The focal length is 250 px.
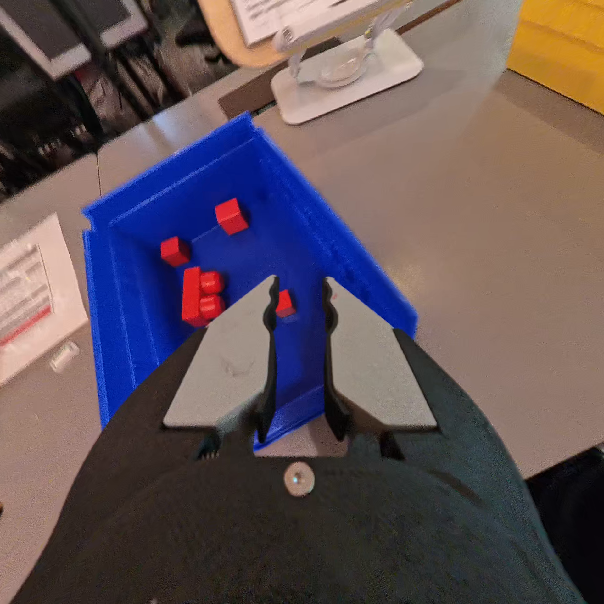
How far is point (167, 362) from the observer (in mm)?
80

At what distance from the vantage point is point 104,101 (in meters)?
2.345

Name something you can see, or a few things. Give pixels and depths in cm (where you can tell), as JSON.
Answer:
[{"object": "small red block", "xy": [284, 304]}, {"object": "blue box", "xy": [343, 229], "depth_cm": 18.8}, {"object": "paper sheet", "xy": [29, 288], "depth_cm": 40.8}]

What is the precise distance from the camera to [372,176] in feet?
1.095

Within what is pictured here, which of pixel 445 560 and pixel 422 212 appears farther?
pixel 422 212

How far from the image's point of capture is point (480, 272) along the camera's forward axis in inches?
10.01

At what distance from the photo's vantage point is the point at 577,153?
0.911ft

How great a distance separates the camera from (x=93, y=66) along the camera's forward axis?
2559mm

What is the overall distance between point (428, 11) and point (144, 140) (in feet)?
1.871

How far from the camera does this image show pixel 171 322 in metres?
0.294

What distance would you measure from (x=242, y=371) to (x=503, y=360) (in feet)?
0.797

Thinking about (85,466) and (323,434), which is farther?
(323,434)

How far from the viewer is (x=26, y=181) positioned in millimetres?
1972

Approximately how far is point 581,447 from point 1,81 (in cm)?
236.1

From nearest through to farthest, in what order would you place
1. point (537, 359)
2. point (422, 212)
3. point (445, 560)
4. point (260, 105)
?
point (445, 560)
point (537, 359)
point (422, 212)
point (260, 105)

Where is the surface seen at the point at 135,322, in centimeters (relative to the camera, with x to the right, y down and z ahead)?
(-16.2, 2.0, 24.7)

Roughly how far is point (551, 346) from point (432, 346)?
9.3 cm

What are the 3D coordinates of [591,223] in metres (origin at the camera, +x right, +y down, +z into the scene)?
(0.283, -0.077, 0.247)
